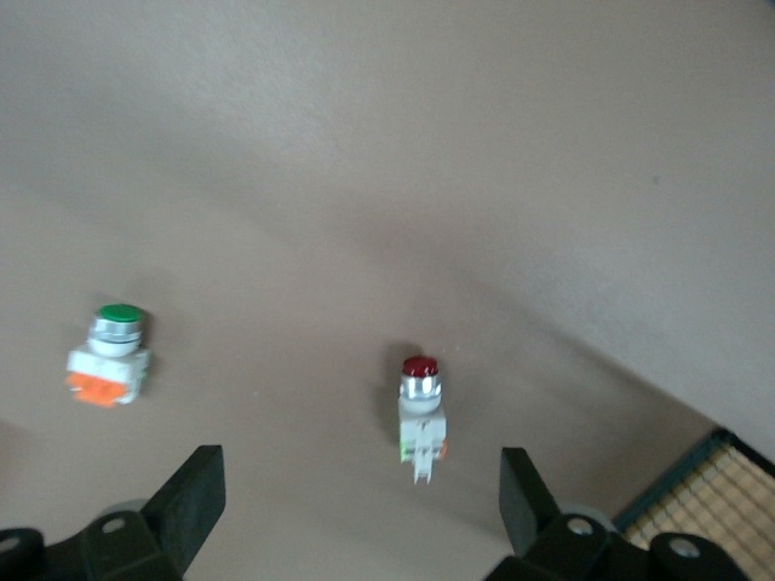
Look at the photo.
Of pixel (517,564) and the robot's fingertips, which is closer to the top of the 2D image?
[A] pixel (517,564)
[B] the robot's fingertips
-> [B]
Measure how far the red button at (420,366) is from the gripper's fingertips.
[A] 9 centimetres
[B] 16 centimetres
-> [B]
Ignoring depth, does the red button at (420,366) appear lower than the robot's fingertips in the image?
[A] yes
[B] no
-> [B]
